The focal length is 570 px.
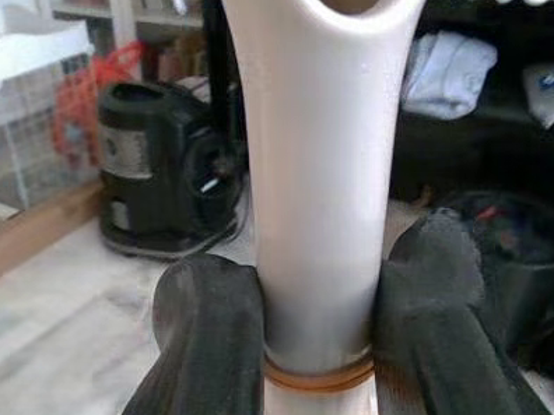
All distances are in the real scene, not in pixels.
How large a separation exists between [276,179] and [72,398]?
1.112 m

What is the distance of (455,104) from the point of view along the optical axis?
1.164 metres

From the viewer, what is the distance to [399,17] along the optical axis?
69 millimetres

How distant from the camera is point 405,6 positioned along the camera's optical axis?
0.226 feet

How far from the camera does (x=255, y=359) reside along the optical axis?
74 millimetres

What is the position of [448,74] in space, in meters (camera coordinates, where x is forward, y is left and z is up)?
(1.192, -0.350, 0.271)

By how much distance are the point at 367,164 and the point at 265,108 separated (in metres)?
0.016

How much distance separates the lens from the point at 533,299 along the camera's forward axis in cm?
105.6

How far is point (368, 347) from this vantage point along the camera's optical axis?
0.319 ft

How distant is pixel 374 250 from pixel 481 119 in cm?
118.0

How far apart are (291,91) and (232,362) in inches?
1.35

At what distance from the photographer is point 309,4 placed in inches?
2.57

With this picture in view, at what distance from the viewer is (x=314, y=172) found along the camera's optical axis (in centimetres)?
7.7

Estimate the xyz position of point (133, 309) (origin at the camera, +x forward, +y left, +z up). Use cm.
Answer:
(128.7, 32.5, -23.2)

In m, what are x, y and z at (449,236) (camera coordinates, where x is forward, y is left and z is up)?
(0.103, -0.031, -0.005)

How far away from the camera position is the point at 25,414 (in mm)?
1025

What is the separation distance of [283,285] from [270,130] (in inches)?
1.00
